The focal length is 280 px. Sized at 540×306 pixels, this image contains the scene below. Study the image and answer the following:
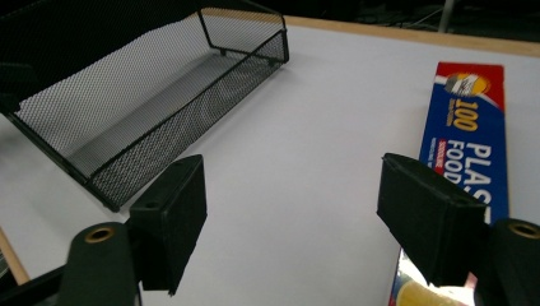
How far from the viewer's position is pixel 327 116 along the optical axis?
32.7 centimetres

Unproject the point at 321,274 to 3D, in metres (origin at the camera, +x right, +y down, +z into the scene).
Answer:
(0.039, 0.092, 0.209)

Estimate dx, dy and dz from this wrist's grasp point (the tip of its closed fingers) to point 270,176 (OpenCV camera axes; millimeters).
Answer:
(-8, 17, 168)

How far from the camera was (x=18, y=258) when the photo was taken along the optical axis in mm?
267

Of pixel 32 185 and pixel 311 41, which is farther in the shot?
pixel 311 41

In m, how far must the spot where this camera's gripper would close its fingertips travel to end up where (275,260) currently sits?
0.136

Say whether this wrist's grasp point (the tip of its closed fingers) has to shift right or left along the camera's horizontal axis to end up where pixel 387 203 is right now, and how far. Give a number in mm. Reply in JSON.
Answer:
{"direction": "right", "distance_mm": 31}

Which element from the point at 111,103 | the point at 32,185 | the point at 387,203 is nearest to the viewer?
the point at 387,203

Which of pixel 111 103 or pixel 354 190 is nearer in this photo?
pixel 354 190

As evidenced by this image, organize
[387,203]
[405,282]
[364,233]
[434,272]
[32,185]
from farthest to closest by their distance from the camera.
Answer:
1. [32,185]
2. [364,233]
3. [405,282]
4. [387,203]
5. [434,272]

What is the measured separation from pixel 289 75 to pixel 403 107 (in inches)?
6.33

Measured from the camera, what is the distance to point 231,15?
41.5 centimetres

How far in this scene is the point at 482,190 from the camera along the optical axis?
0.171m

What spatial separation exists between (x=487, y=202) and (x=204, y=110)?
0.264m

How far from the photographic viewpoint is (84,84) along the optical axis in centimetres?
49.0

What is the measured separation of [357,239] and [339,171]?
2.75 inches

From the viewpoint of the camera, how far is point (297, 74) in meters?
0.398

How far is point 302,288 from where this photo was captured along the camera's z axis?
0.205m

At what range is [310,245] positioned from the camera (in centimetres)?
22.6

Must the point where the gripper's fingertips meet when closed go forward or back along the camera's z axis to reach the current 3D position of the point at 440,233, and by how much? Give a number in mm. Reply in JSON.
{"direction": "back", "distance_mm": 44}

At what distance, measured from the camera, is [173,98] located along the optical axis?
415 millimetres

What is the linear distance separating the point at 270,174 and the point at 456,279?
219 millimetres

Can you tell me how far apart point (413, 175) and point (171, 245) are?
0.226 feet

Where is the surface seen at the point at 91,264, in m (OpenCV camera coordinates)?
(-0.034, 0.022, 0.053)

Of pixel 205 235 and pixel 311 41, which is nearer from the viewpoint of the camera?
pixel 205 235

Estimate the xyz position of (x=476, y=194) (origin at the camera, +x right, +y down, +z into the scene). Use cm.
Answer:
(12.8, 2.6, 17.0)

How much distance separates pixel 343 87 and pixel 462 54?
0.542 feet
